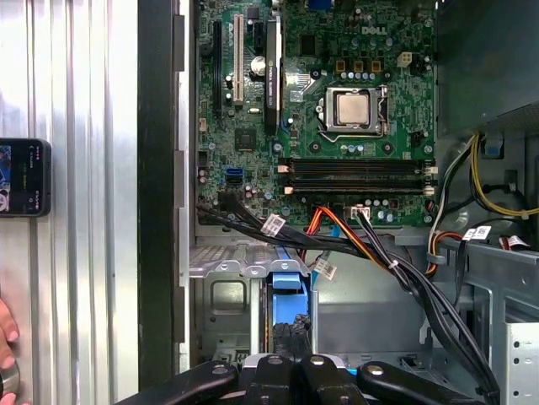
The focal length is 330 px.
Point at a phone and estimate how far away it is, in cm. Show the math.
Position in the image: (23, 177)
Edges: (26, 138), (26, 217)
Span in pixels = 217 - 138 = 79 px
Real span ~ 7.9 cm
Distance = focal length * real span / span in pixels = 330 * 7.9 / 79 = 33.0 cm
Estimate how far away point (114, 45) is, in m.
0.35
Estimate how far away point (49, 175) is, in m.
0.34
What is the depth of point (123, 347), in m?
0.35
